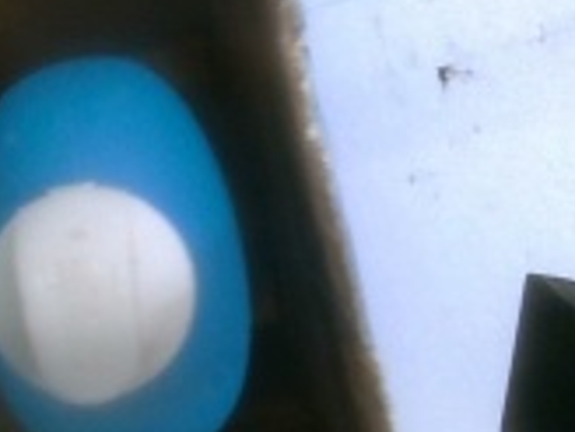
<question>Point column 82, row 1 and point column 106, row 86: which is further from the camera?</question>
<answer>Point column 82, row 1.</answer>
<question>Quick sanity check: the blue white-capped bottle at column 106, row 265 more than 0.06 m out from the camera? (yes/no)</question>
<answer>Yes.</answer>
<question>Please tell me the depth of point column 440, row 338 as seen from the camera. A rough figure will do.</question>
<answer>0.31 m.</answer>
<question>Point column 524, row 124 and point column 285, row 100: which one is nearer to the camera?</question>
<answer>Point column 285, row 100.</answer>
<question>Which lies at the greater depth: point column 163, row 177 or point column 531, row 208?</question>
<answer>Point column 531, row 208.</answer>
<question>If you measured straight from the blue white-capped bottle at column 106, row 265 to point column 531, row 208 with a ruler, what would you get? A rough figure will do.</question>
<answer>0.24 m.</answer>
